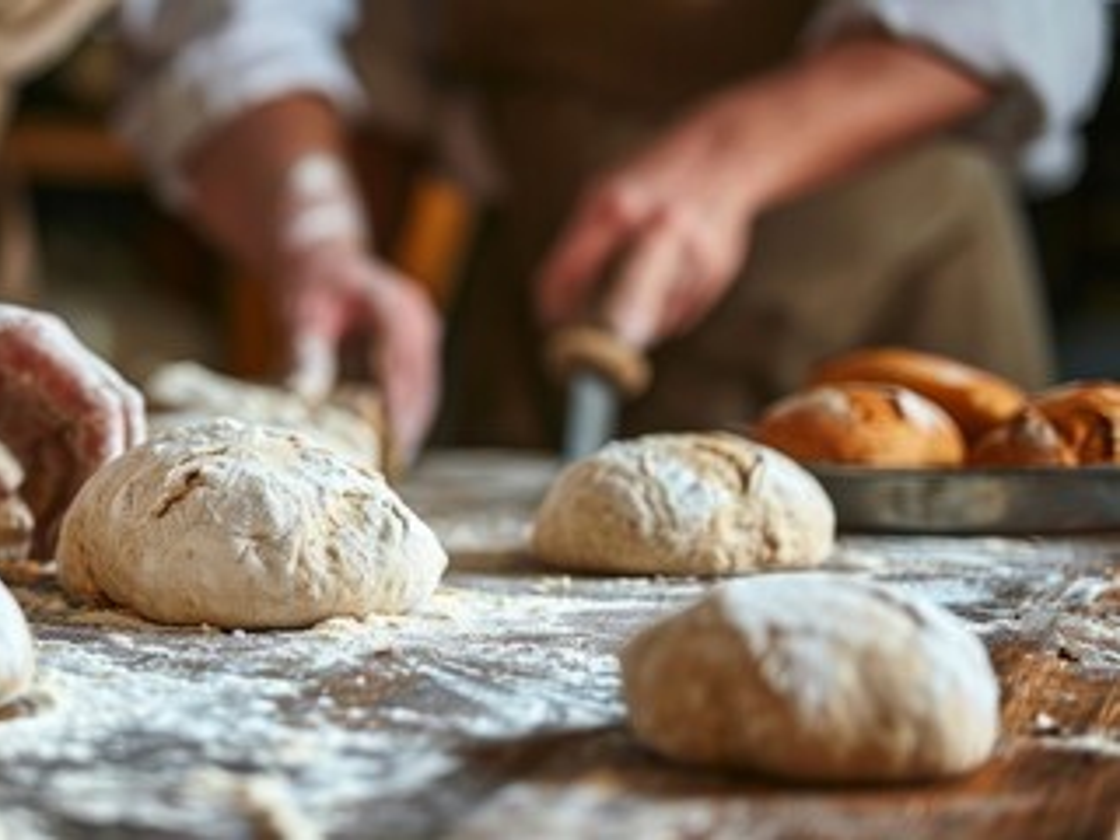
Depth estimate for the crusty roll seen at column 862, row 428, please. The depth is 66.8 in.
